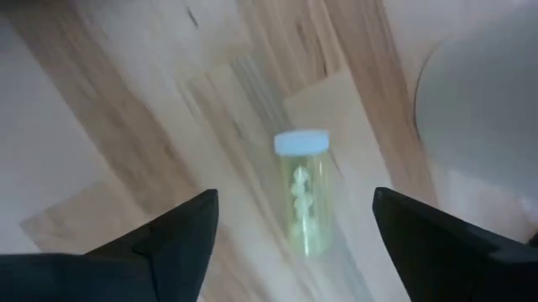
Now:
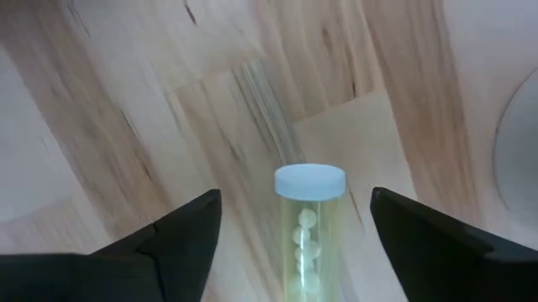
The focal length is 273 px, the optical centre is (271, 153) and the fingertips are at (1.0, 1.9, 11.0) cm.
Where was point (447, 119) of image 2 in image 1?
[394, 86]
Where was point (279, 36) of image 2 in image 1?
[264, 31]
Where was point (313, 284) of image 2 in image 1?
[311, 227]
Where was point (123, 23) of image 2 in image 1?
[136, 27]
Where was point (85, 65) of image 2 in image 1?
[107, 66]
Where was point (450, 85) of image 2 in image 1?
[394, 59]
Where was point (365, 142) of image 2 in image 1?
[337, 110]
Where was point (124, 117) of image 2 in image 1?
[144, 106]
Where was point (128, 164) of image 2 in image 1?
[151, 147]
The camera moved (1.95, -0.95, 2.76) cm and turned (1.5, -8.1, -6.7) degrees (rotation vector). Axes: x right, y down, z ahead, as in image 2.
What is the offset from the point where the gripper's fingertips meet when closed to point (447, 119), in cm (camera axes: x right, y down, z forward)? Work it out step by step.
Same point in image 1: (394, 86)
Lens distortion: small, but there's too little parallax to triangulate reliably
Depth by eye ~ 12.4 cm
Right of the camera = (x - centre x) * depth / focal length = (447 - 271) * 12.4 / 273 = 8.0 cm
Down from the camera = (y - centre y) * depth / focal length = (119 - 153) * 12.4 / 273 = -1.5 cm
From the fingertips = (right, down, depth) - fingertips = (8.0, -1.5, 12.4) - (1.0, 1.9, 11.0) = (7.0, -3.4, 1.4) cm
If I closed now, would that point be between the fingertips? no
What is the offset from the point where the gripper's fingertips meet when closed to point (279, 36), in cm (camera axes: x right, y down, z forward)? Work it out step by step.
Same point in image 1: (264, 31)
Lens distortion: small
With the camera's turn undone = (264, 31) rotated by (-1.5, 8.1, 6.7) degrees = (316, 41)
Shift in x = 316 - 279 = 37 px
Pixels from centre = 316 - 271 = 45 px
Depth = (focal length * move right - pixels from centre * move ahead) / shift = (273 * 1.95 - 45 * 2.76) / 37 = (532.35 - 124.2) / 37 = 408.15 / 37 = 11.0 cm
Right of the camera = (x - centre x) * depth / focal length = (279 - 271) * 11.0 / 273 = 0.3 cm
Down from the camera = (y - centre y) * depth / focal length = (36 - 153) * 11.0 / 273 = -4.7 cm
From the fingertips = (right, down, depth) - fingertips = (0.3, -4.7, 11.0) - (1.0, 1.9, 11.0) = (-0.7, -6.6, 0.0) cm
If I closed now, would that point be between the fingertips? no
